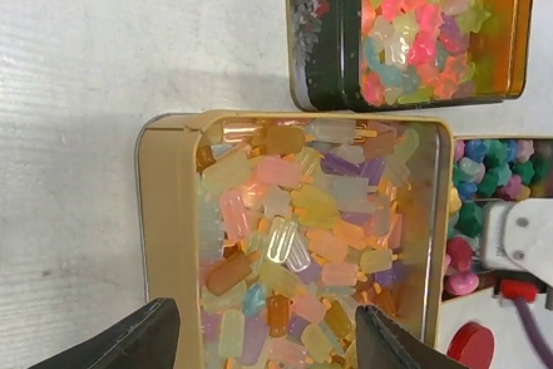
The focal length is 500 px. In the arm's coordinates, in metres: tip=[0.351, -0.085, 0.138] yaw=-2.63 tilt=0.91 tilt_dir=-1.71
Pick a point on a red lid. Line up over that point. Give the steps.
Red lid: at (473, 342)
Going straight down, the gripper lands at: (120, 250)
Gap right in the picture ≈ 0.322 m
Gap up in the picture ≈ -0.121 m
Picture right, in the arm's axes = (cos(yaw), sin(yaw)) = (cos(-2.63), sin(-2.63)) = (-0.872, -0.490)
Picture up, in the arm's axes = (-sin(yaw), cos(yaw)) = (0.490, -0.872)
Move = gap right × picture right + gap up × picture up = 0.322 × (-0.872, -0.490) + (-0.121) × (0.490, -0.872) = (-0.340, -0.052) m
New position = tip + move = (0.351, -0.085) + (-0.340, -0.052) = (0.011, -0.137) m
Distance to move = √((-0.340)² + (-0.052)²) = 0.344 m
Already lined up (within 0.02 m)? 0.344 ≥ 0.02, so no
